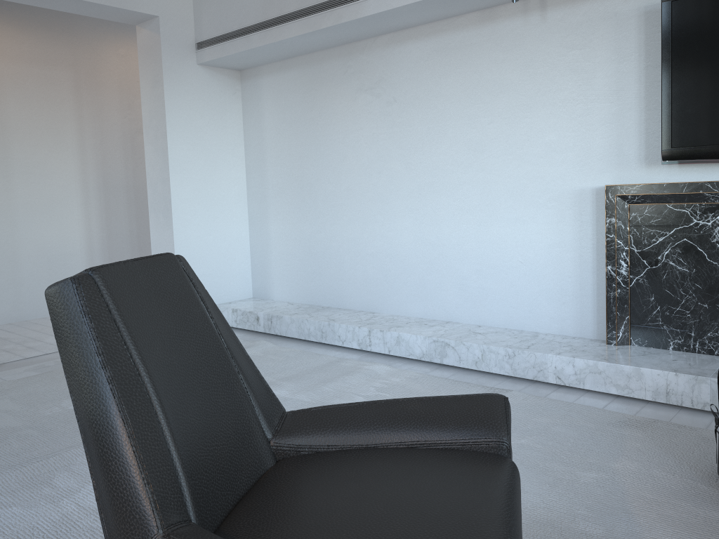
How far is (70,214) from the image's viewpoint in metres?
5.36

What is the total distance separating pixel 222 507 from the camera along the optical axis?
3.83 ft

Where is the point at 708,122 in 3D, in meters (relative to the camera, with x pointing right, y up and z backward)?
(1.46, 0.51, -2.60)

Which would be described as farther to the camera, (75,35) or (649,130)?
(75,35)

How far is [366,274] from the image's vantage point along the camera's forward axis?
4.07 meters

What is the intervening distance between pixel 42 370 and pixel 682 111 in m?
3.55

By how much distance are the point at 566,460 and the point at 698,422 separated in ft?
2.16

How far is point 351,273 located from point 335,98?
1.16m

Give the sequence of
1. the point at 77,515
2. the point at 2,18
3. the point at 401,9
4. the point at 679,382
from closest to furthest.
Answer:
the point at 77,515
the point at 679,382
the point at 401,9
the point at 2,18

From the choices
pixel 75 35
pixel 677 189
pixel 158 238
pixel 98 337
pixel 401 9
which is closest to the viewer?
pixel 98 337

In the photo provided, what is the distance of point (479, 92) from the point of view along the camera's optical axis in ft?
11.2

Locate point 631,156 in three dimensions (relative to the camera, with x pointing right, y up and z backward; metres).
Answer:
(1.28, 0.41, -2.92)

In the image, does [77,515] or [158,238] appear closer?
[77,515]

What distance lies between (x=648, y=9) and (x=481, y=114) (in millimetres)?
944

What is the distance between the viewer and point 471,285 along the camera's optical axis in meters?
3.55

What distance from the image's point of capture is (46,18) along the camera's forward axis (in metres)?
5.17

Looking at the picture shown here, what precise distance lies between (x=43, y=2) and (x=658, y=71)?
3.51m

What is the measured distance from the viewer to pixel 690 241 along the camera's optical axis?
276 cm

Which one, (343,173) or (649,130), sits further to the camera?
(343,173)

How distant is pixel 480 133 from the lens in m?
3.43

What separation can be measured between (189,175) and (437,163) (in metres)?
1.83

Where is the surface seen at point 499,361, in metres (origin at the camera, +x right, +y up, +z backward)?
(0.69, -0.57, -3.04)

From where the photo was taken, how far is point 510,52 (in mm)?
3273
